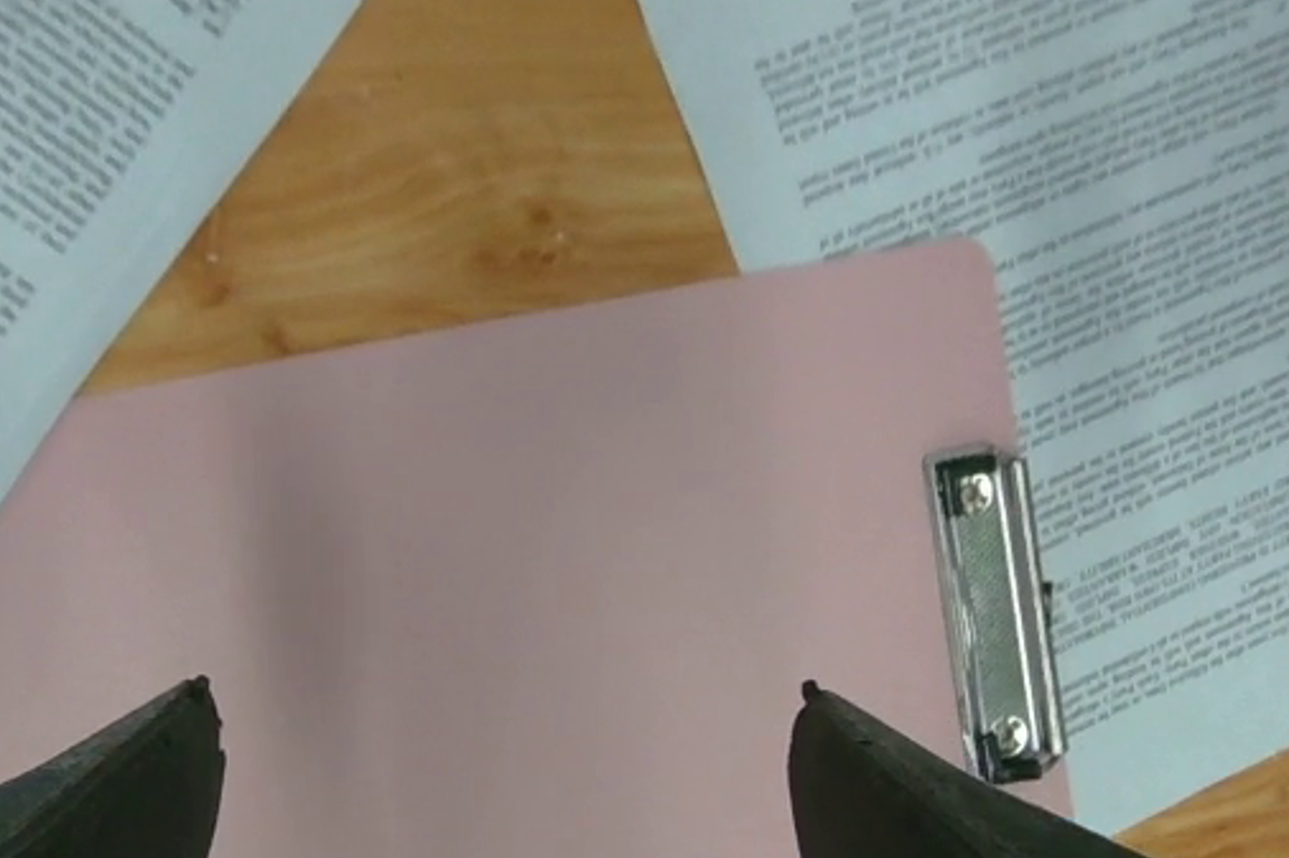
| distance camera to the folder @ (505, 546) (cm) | 30 |
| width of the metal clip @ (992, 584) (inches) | 1 |
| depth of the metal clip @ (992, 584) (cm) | 32 |
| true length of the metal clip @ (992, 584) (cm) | 10 |
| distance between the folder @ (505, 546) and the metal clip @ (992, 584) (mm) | 141 |
